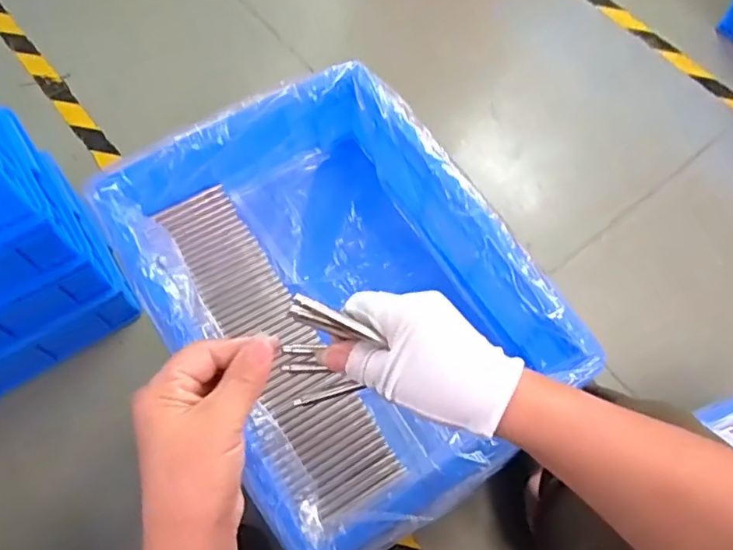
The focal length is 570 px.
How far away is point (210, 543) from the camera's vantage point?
11.62 inches

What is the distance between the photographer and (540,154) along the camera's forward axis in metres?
1.05

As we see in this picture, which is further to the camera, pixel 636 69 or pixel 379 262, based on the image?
pixel 636 69

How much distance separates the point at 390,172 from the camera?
0.63m

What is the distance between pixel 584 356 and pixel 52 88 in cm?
110.4

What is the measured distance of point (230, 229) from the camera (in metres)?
0.61

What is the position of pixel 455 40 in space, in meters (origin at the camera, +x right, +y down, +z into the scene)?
(0.240, -0.629, 1.541)

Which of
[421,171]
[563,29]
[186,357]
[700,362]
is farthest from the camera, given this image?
[563,29]

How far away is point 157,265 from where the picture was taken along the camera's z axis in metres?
0.50

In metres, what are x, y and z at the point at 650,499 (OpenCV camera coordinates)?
(0.160, 0.126, 0.312)

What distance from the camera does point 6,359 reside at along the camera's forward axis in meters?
0.82

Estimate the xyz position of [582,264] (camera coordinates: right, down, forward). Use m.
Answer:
(0.384, -0.018, 1.001)

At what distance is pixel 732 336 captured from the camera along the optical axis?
39.30 inches

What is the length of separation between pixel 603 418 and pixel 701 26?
123.4cm

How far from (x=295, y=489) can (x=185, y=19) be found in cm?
98.8

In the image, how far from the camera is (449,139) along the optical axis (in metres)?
1.12

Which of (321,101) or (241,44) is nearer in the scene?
(321,101)

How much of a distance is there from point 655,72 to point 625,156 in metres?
0.21

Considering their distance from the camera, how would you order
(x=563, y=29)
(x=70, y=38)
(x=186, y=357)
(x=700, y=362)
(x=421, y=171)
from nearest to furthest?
(x=186, y=357), (x=421, y=171), (x=700, y=362), (x=70, y=38), (x=563, y=29)

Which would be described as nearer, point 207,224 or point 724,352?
point 207,224

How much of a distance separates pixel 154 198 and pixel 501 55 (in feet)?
3.75

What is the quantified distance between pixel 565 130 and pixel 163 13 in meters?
0.79

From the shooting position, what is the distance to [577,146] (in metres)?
1.05
